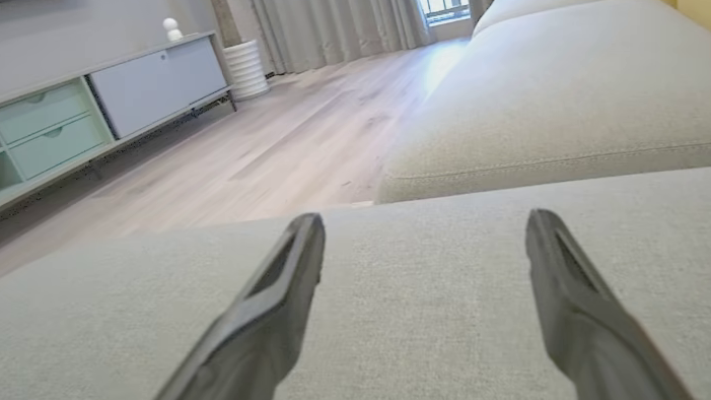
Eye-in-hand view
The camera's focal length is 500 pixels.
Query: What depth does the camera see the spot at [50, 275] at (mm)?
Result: It's 567 mm away.
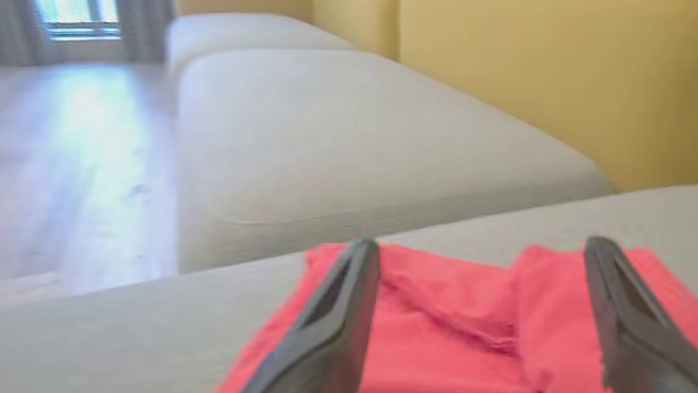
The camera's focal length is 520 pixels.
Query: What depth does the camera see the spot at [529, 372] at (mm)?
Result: It's 213 mm away.
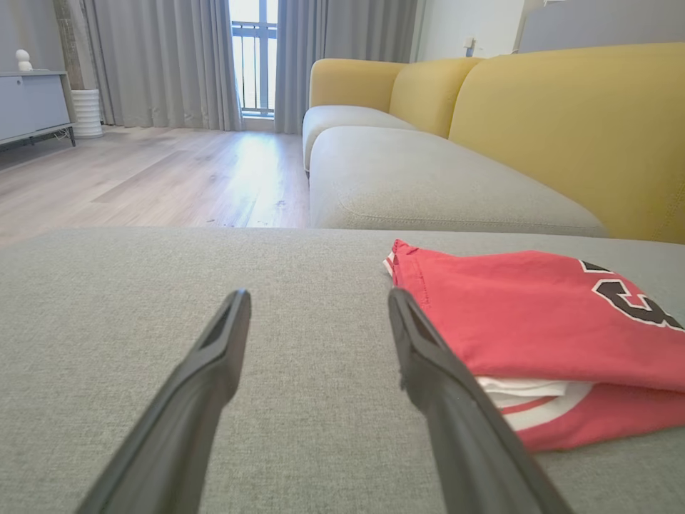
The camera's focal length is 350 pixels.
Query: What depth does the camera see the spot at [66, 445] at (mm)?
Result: It's 161 mm away.
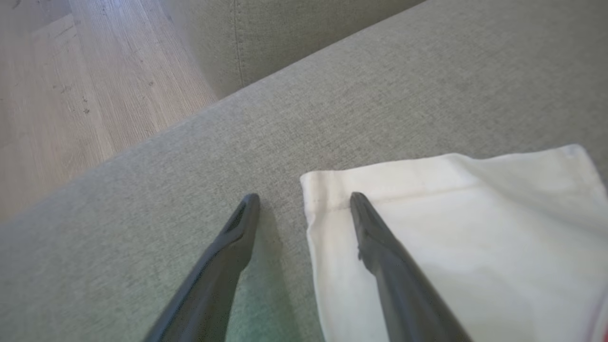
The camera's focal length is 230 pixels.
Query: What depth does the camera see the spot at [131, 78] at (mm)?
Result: It's 546 mm away.
